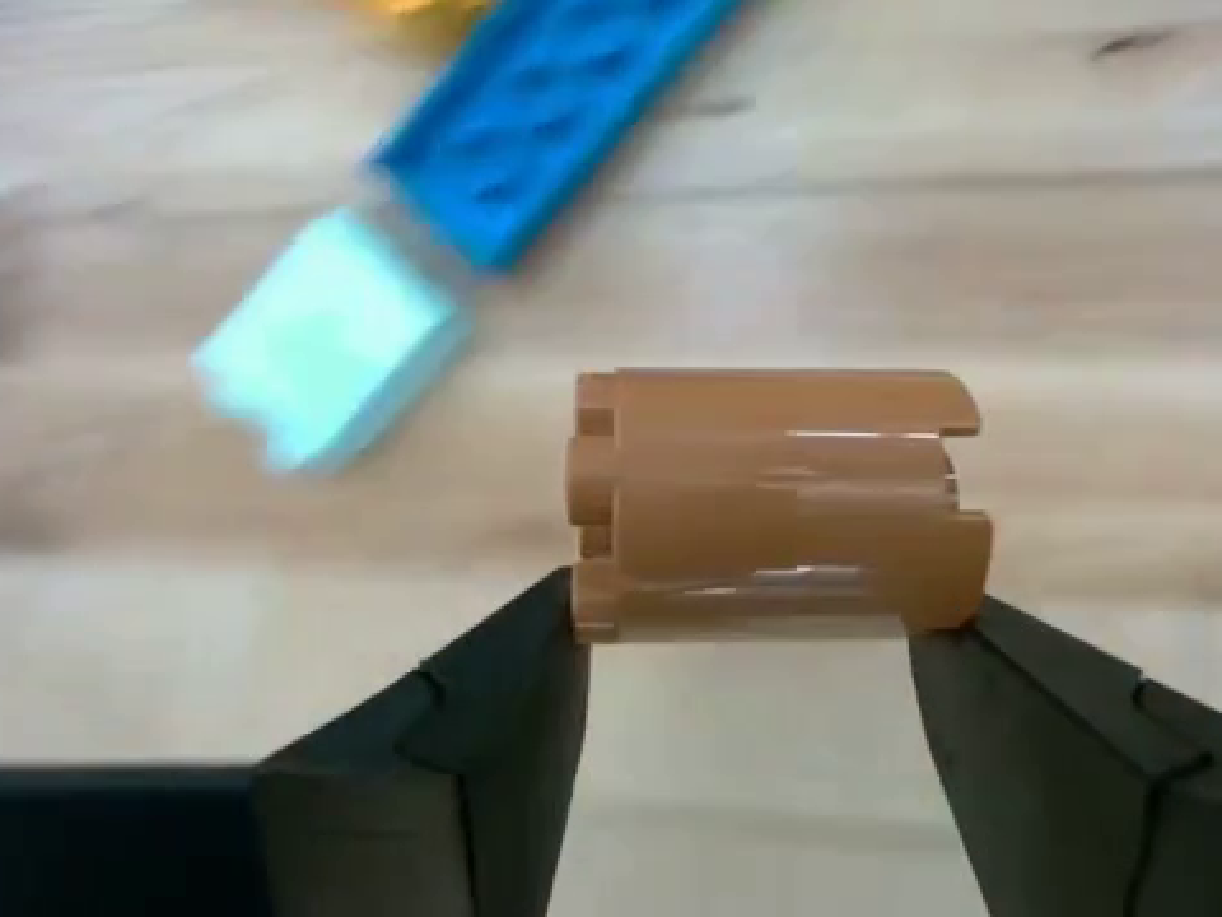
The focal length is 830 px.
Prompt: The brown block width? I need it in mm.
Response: 40 mm.

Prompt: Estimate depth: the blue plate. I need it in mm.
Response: 151 mm.

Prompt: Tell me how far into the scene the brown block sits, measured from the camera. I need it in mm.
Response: 84 mm.

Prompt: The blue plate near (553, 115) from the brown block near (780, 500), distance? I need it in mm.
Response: 101 mm.

